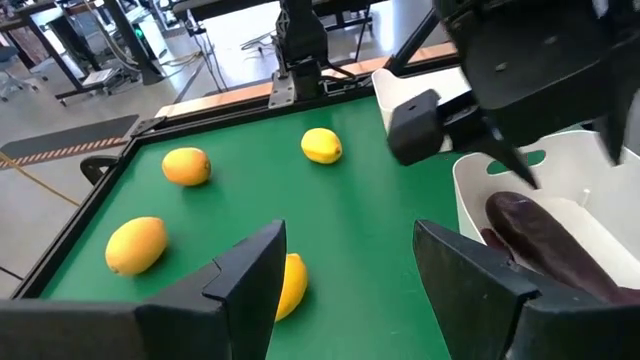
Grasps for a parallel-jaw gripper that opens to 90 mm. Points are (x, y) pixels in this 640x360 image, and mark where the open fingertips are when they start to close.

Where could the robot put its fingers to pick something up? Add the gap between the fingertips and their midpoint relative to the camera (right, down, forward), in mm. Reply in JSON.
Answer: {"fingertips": [[165, 181], [213, 160]], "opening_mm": 77, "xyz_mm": [-206, -20, 498]}

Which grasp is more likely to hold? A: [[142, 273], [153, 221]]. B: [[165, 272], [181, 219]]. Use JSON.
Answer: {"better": "A", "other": "misses"}

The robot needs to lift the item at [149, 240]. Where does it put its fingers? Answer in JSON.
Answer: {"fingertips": [[112, 278], [167, 220]]}

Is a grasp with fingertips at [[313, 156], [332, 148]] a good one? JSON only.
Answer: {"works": false, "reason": "too_narrow"}

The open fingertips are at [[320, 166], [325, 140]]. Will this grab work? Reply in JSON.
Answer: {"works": true}

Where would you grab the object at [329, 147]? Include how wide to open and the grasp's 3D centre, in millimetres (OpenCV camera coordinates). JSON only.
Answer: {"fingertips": [[301, 161], [344, 144]], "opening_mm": 68, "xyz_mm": [1, -45, 478]}

